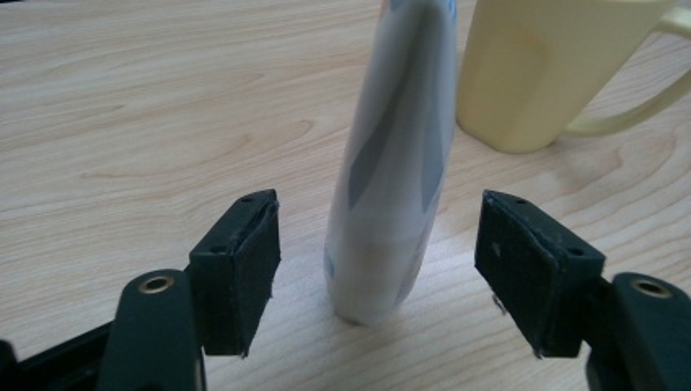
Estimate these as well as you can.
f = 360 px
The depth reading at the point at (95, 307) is 16.2 centimetres.
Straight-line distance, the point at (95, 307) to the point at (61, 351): 12.4 centimetres.
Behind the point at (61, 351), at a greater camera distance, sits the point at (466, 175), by 15.7 centimetres.
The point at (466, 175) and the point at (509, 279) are 14.0 centimetres apart.
